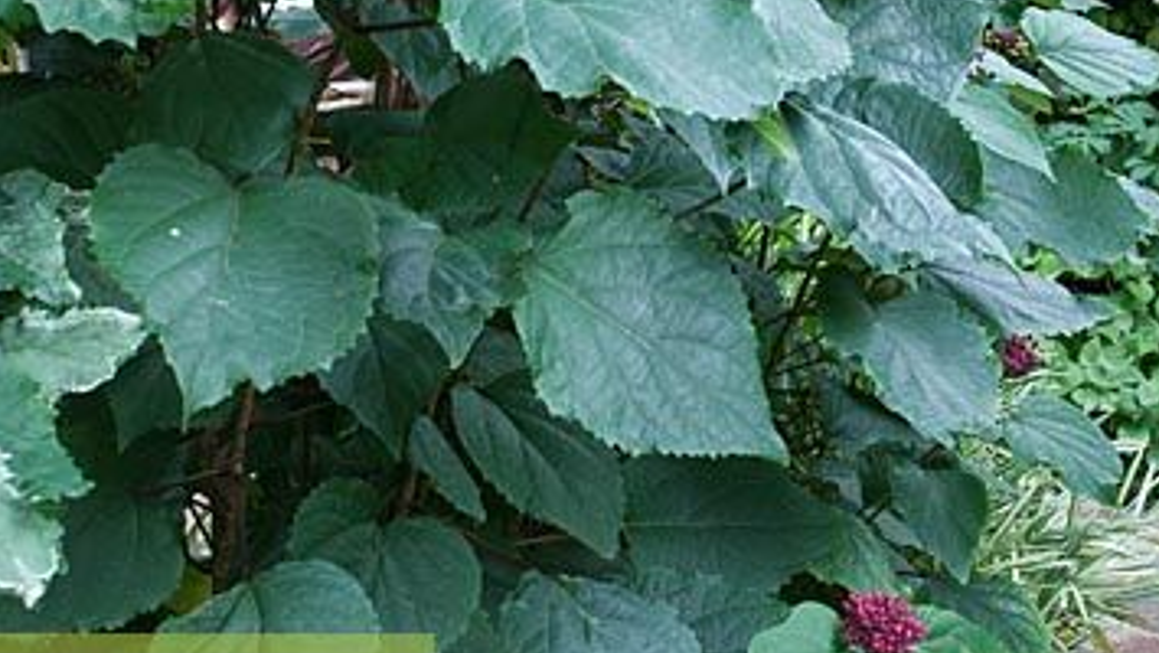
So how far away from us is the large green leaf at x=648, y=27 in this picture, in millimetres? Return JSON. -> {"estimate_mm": 1293}
